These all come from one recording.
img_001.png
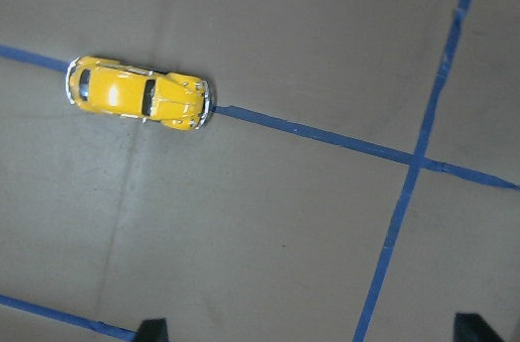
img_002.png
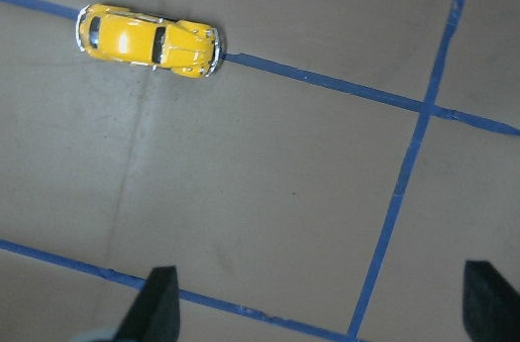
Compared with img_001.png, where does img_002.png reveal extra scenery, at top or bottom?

bottom

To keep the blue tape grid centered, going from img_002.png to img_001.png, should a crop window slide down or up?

down

